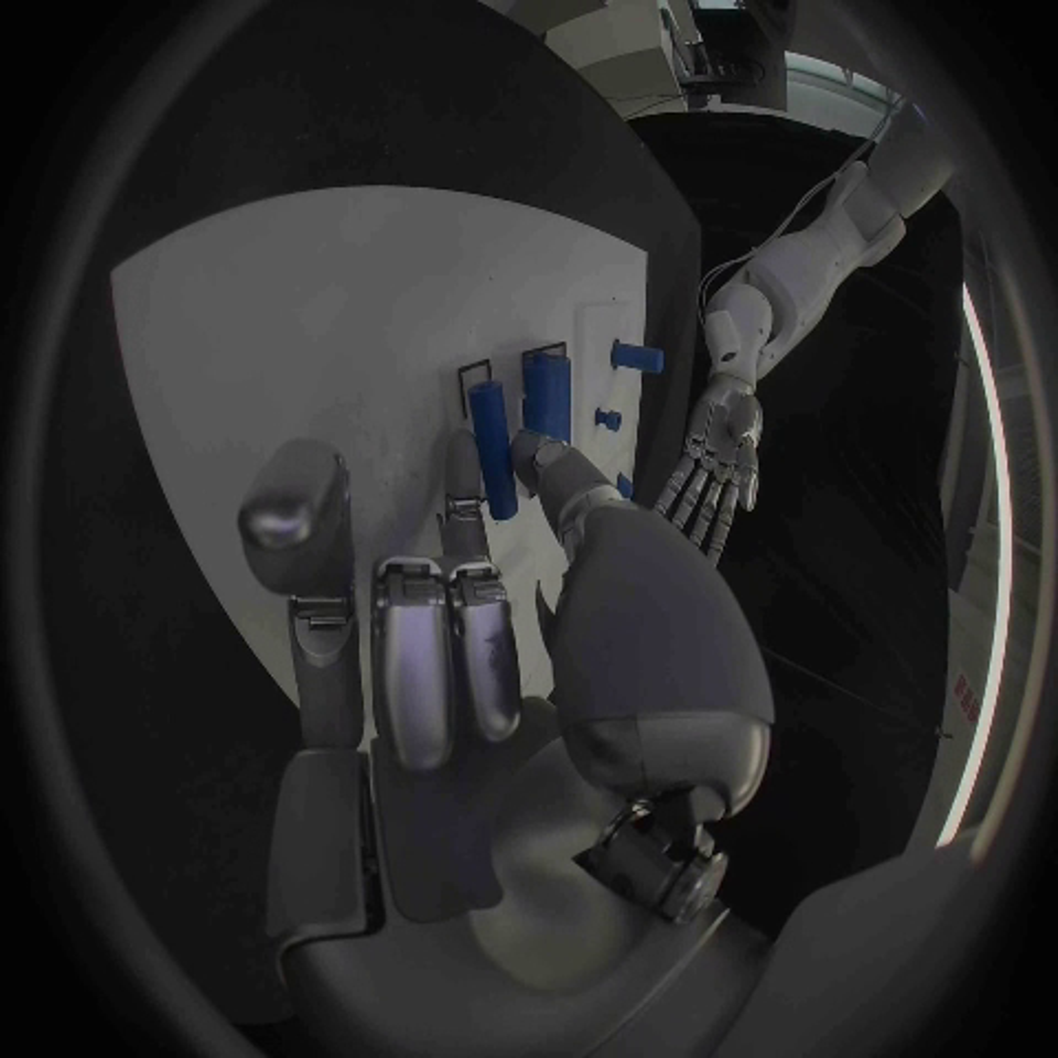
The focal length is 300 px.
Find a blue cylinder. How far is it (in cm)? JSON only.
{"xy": [545, 375], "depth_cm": 15.2}
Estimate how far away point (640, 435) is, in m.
0.39
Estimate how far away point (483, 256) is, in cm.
13.3
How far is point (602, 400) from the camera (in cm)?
26.3
